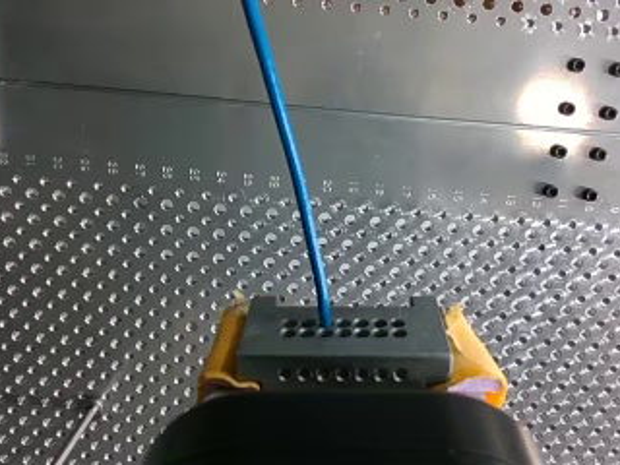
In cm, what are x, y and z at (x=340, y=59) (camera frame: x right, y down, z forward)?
(2.1, -12.2, 41.4)

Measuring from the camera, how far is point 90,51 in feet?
1.374

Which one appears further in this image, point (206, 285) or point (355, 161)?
point (206, 285)

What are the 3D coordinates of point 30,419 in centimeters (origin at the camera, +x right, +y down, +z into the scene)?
(-23.9, 16.0, 50.6)

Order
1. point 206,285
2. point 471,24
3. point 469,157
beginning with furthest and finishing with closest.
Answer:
point 206,285 > point 469,157 > point 471,24

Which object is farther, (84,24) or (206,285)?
(206,285)

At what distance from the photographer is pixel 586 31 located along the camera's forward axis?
0.403 m

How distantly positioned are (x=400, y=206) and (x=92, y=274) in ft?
0.814

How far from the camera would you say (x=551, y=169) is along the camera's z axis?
1.415 ft

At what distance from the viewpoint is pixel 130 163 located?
0.441 meters

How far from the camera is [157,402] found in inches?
19.64

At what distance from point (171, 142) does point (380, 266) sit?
184 mm

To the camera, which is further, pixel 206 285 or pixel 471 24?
pixel 206 285

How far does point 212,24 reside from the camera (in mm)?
411

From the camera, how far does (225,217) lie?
450 millimetres

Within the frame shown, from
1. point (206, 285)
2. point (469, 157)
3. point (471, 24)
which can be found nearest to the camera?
point (471, 24)

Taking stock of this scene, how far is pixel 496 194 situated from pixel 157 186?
0.256 metres

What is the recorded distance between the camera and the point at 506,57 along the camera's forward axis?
41.0 centimetres

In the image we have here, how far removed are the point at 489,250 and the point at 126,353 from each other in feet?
1.002

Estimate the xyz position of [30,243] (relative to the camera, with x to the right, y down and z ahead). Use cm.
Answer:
(-21.6, 0.8, 46.0)

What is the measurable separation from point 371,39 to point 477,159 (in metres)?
0.117

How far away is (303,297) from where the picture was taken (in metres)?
0.467

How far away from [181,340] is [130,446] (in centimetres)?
11.4
